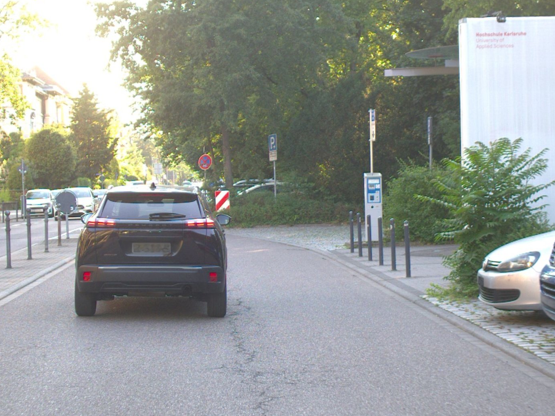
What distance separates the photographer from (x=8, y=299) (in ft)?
58.8

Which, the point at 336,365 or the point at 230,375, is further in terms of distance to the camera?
the point at 336,365

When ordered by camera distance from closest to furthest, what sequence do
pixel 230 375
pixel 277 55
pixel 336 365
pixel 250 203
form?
pixel 230 375 < pixel 336 365 < pixel 250 203 < pixel 277 55

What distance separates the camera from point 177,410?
940 cm

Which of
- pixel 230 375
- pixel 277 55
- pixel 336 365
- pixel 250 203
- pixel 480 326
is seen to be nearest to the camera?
pixel 230 375

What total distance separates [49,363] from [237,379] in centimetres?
182

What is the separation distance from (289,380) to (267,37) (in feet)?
129

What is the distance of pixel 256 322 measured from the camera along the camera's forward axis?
15650 mm

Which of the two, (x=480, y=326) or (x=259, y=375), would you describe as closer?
(x=259, y=375)

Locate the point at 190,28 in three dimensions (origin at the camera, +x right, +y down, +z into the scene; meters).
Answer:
(-3.09, -6.34, 48.92)

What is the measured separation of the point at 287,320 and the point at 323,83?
147 feet

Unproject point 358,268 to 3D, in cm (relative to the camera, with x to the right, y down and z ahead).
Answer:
(153, 114, 2629)

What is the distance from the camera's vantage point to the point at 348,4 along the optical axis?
56860 millimetres

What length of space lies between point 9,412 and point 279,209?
133 feet

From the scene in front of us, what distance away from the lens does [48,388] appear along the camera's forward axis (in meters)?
10.3

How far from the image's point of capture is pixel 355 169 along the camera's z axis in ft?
164

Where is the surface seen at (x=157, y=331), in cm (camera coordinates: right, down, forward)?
(-126, 129, 1452)

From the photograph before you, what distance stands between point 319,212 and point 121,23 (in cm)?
1099

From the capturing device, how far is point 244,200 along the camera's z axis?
5003 centimetres

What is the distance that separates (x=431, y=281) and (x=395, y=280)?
0.76 metres

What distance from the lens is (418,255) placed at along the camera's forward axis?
28847 mm

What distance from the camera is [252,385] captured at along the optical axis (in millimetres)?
10607

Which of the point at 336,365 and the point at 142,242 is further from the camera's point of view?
the point at 142,242
